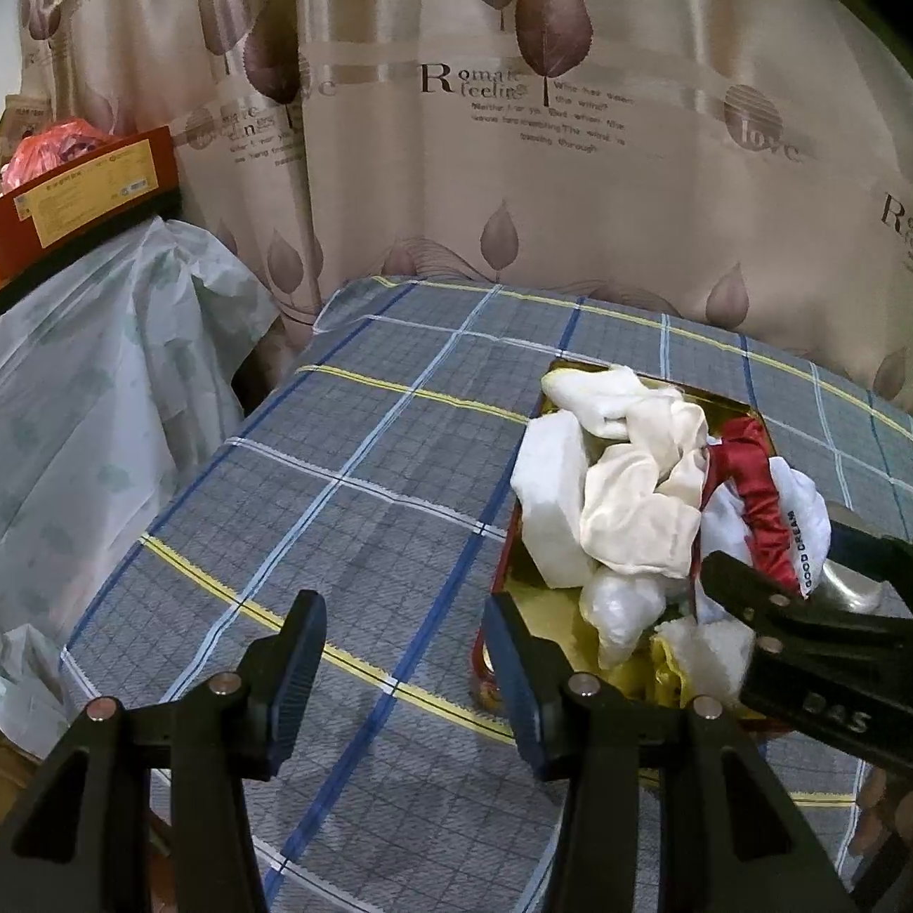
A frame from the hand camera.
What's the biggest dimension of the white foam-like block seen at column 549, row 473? 9.1 cm
